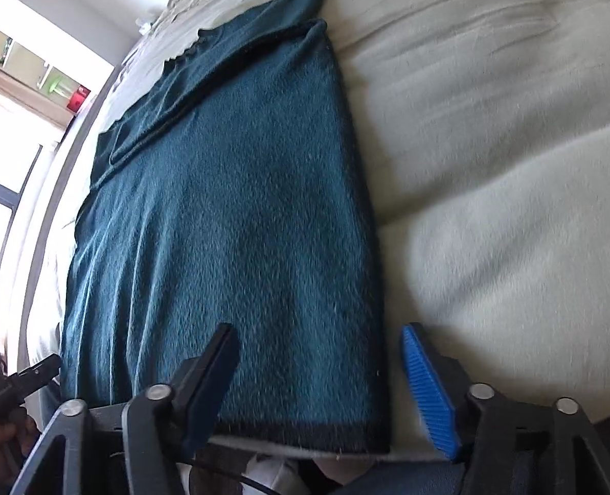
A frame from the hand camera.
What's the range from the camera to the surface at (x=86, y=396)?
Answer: Close to 10.9 inches.
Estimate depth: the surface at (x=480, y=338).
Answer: 4.7 inches, roughly.
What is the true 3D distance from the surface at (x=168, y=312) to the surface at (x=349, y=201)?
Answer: approx 5.9 inches
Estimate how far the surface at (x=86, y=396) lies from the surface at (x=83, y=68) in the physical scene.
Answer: Around 104.9 inches.
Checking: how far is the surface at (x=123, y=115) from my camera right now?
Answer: Its depth is about 21.5 inches.
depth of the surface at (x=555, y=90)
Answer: That's 5.2 inches.
